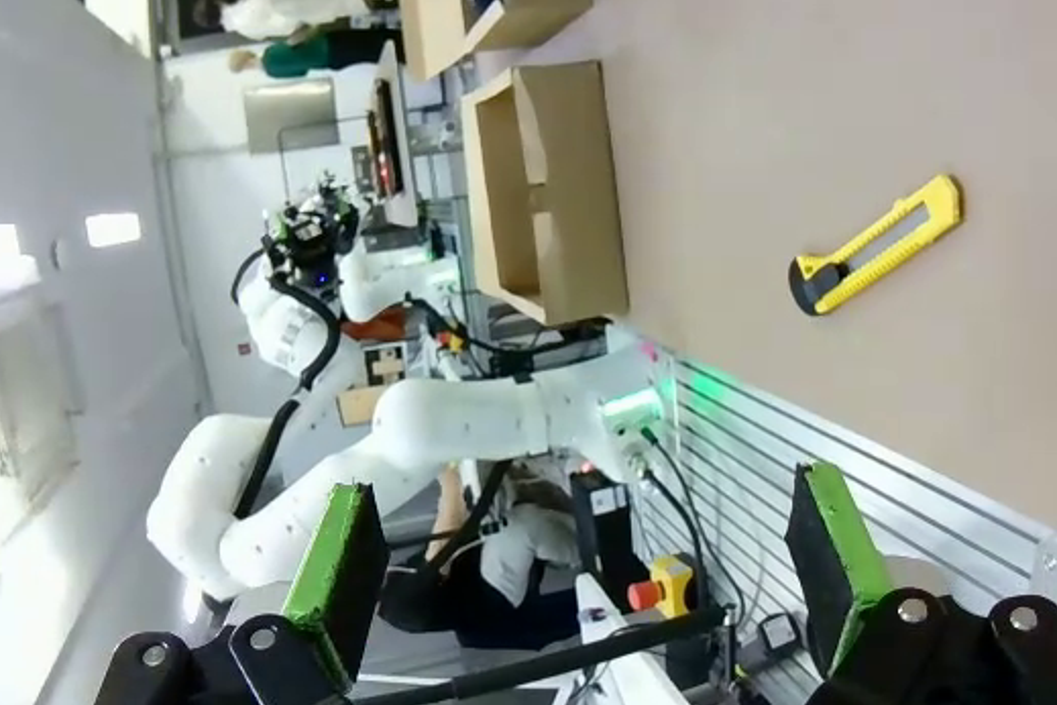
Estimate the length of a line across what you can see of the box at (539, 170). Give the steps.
Actual size ≈ 23.7 cm
Edges: (528, 68), (556, 324)
Size in the image = sqrt((556 - 528)^2 + (324 - 68)^2) = 258 px
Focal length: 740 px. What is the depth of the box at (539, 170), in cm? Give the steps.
Distance from the camera = focal length * actual size / size in the image = 740 * 23.7 / 258 = 68.0 cm
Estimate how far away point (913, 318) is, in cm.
33.9
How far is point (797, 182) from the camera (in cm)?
41.5
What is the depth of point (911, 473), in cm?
54.6
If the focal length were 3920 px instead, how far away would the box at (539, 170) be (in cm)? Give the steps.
Distance from the camera = focal length * actual size / size in the image = 3920 * 23.7 / 258 = 360.1 cm
